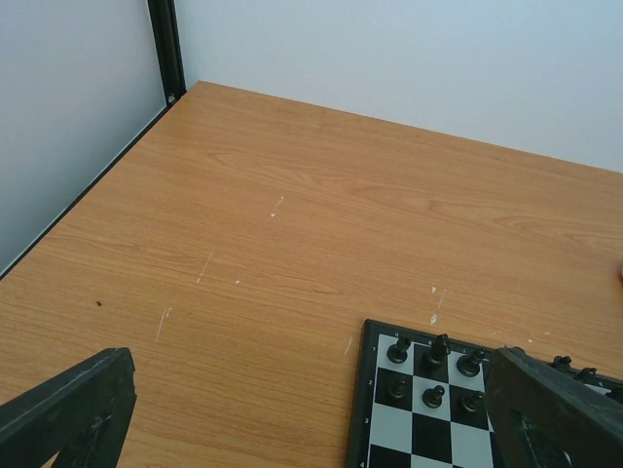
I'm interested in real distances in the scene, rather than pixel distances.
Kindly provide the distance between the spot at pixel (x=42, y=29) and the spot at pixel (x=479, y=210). 56.9cm
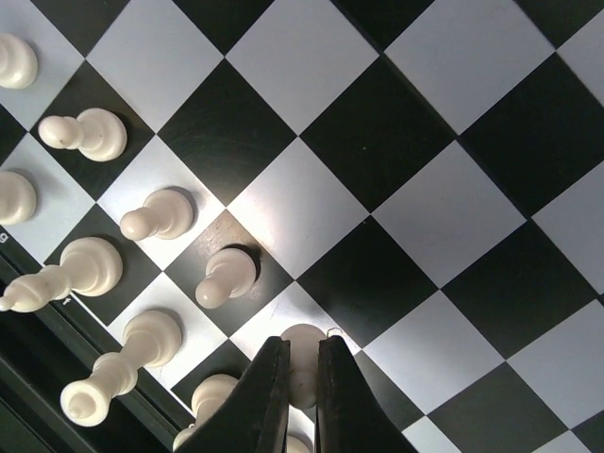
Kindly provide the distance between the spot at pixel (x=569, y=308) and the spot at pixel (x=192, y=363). 12.2cm
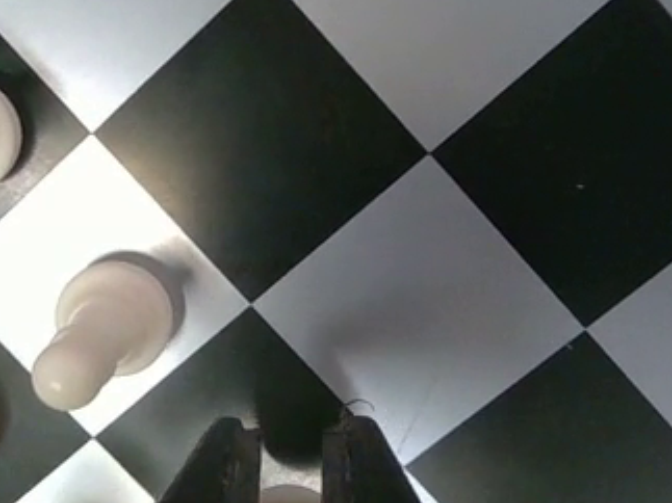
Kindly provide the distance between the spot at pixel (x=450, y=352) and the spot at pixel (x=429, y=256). 1.4cm
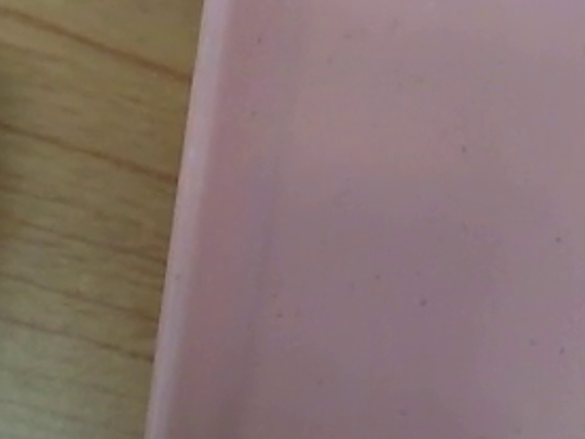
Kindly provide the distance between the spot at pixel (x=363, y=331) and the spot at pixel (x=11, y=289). 4.4cm
